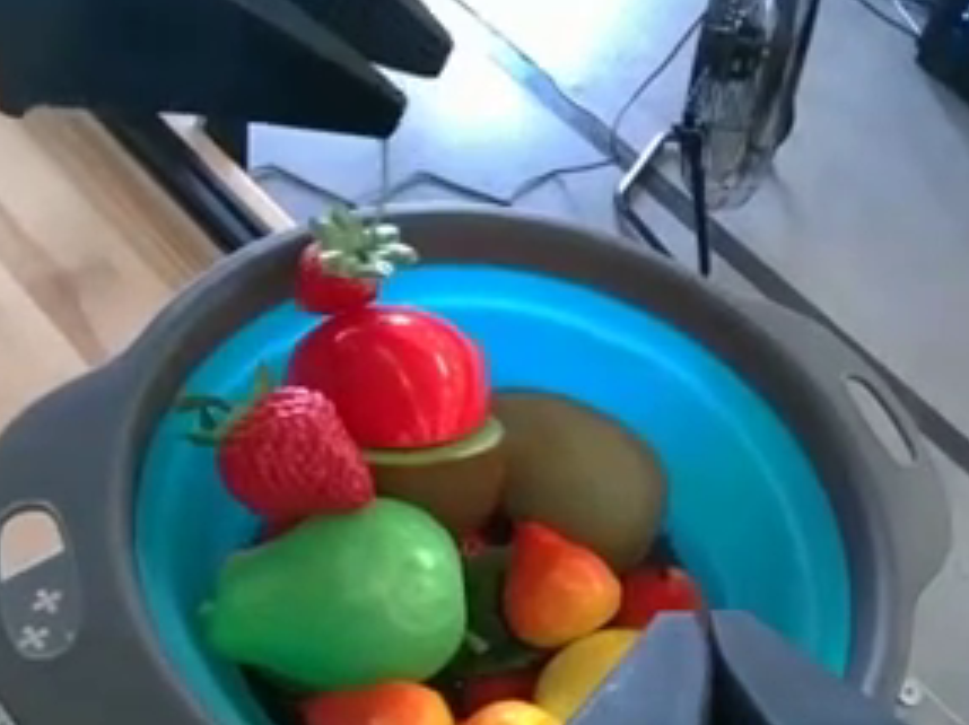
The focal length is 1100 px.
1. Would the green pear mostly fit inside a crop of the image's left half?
Yes.
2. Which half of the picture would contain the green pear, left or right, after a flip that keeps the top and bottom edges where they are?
Right.
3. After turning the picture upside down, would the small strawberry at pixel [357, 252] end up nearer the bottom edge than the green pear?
Yes.
